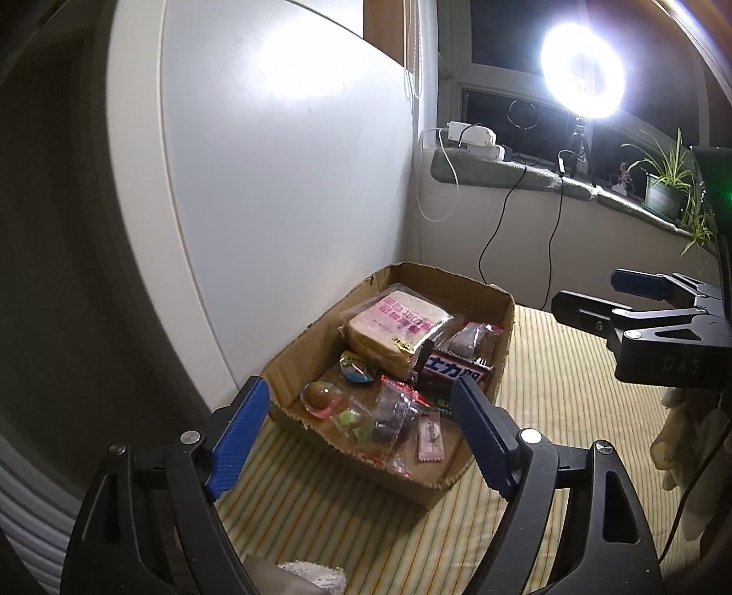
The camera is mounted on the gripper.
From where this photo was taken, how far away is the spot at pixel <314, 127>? 25.4 centimetres.
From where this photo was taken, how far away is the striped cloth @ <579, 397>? 24.6 centimetres.
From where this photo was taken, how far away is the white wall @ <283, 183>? 24.1 centimetres.
